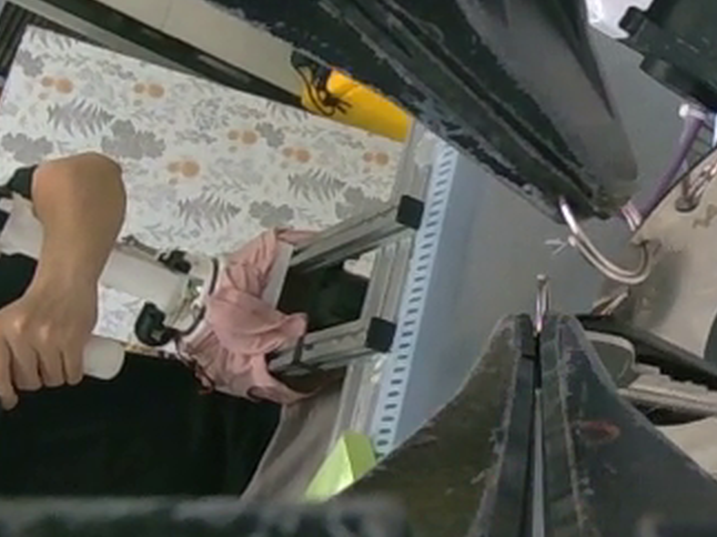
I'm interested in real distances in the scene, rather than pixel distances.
need distance pixel (229, 433) to pixel (245, 231)
Reply in plain English. -> It's about 55.8 inches.
need distance pixel (396, 216) to pixel (307, 384)
Reply in plain English. -> It's about 9.1 inches.
need distance pixel (258, 76) to pixel (331, 269)
Reply in plain English. -> It's about 68.5 inches.
